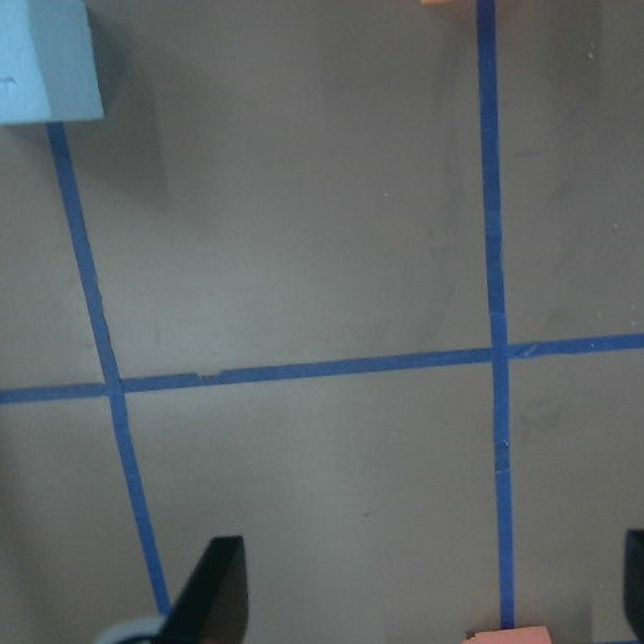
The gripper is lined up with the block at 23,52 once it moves 0.139 m to the left and 0.145 m up.
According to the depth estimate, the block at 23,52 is 0.218 m from the camera.
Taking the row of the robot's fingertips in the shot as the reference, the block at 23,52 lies above it.
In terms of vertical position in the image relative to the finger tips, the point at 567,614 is further down.
